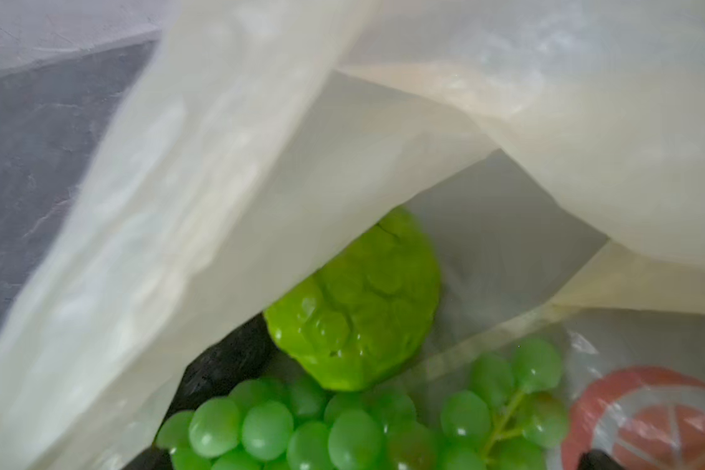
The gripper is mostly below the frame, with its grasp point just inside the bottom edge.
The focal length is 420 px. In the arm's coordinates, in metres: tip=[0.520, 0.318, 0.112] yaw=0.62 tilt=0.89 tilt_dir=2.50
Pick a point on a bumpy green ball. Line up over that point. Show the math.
Bumpy green ball: pixel (349, 323)
Spot straight below the gripper: (428, 444)
Gap right in the picture: about -0.024 m
Gap up in the picture: about 0.038 m
Picture right, in the arm's axes = (cos(yaw), sin(yaw)) = (cos(0.62), sin(0.62)) = (0.814, 0.581)
Picture up, in the arm's axes = (-sin(yaw), cos(yaw)) = (-0.581, 0.814)
Move = gap right * picture right + gap up * picture up = -0.024 * (0.814, 0.581) + 0.038 * (-0.581, 0.814) = (-0.042, 0.017) m
Target = tip + move = (0.520, 0.318) + (-0.042, 0.017) = (0.478, 0.335) m
Distance to move = sqrt((-0.042)^2 + 0.017^2) = 0.045 m
Lined up already (within 0.02 m)? 0.045 >= 0.02, so no
